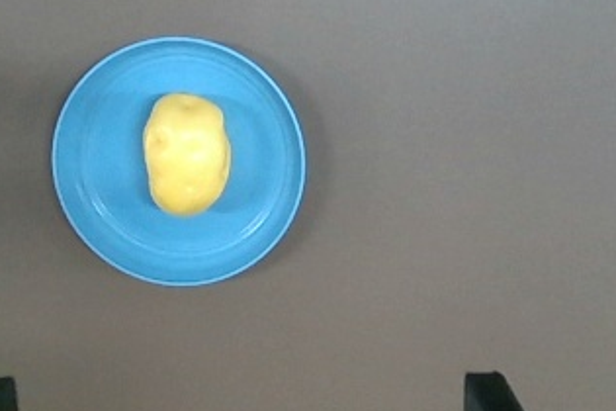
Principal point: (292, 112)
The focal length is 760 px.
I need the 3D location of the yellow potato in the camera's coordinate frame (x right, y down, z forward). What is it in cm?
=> [-7.8, 1.8, 55.2]
